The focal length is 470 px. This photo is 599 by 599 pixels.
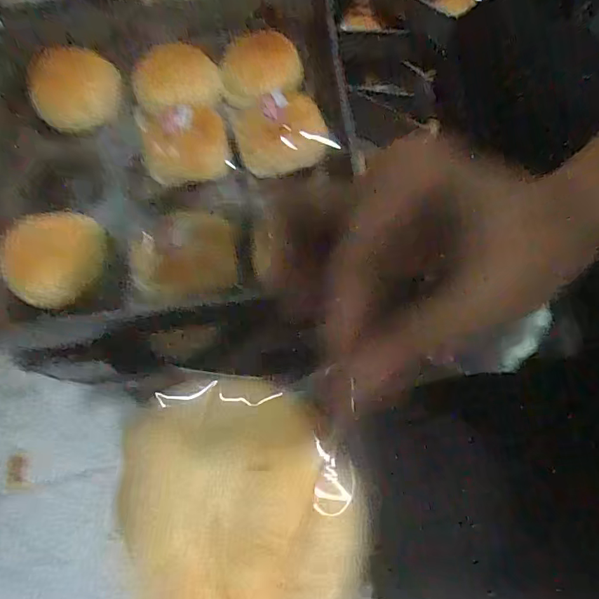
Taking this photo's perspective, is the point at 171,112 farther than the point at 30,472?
No

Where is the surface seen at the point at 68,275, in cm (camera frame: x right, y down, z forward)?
(-22.7, -2.3, 47.6)

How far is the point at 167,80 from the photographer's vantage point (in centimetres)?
51.4

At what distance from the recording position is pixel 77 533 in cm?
75.9

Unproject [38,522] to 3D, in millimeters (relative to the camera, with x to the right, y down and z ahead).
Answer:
(-415, 355, 767)

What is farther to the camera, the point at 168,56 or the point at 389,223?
the point at 168,56

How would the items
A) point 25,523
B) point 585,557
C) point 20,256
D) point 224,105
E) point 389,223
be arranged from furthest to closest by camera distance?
point 25,523 → point 224,105 → point 20,256 → point 585,557 → point 389,223

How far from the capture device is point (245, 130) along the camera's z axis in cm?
49.9

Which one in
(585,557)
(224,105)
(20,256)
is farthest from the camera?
(224,105)

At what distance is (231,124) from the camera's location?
50.4cm

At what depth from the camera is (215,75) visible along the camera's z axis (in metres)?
0.523

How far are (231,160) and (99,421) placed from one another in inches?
21.35

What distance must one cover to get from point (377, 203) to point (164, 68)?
1.482 ft

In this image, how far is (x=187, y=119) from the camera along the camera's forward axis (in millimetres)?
497

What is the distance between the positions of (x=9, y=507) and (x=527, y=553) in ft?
2.619

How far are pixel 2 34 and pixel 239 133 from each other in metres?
0.323

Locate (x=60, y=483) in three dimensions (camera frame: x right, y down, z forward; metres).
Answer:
(-0.391, 0.302, 0.789)

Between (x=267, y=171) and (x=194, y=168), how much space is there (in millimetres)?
75

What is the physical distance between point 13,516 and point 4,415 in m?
0.161

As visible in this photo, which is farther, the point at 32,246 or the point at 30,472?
the point at 30,472

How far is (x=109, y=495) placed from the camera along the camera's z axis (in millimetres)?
780

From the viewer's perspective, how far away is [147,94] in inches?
19.94

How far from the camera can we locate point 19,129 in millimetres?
532
